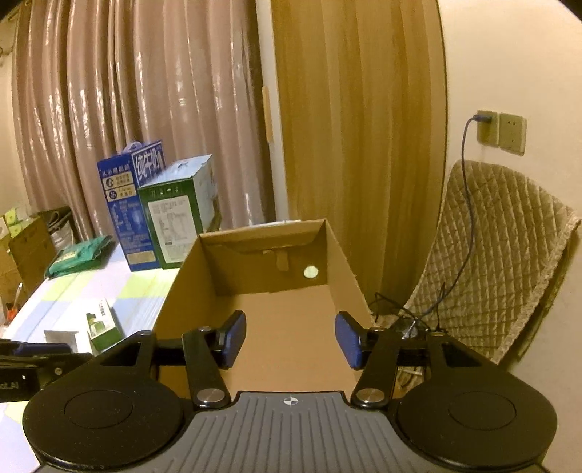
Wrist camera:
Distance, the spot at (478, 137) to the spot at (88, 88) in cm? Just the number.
188.7
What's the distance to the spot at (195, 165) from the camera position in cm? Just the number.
60.9
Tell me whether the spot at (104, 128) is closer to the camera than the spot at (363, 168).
No.
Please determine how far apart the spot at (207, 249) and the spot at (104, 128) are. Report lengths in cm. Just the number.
139.1
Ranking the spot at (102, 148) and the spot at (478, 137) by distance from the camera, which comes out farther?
spot at (102, 148)
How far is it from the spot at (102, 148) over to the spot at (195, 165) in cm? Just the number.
118.4
